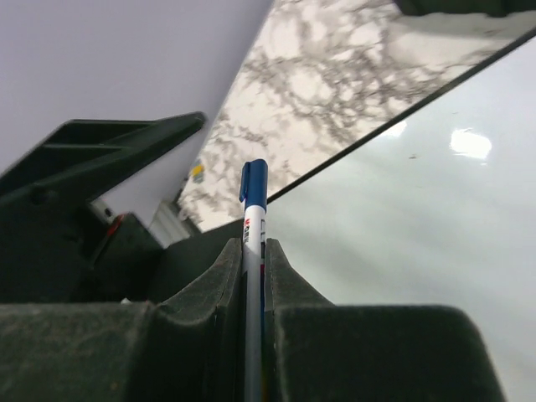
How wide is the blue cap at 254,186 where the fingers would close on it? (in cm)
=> 1.3 cm
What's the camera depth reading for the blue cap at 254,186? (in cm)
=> 16.8 cm
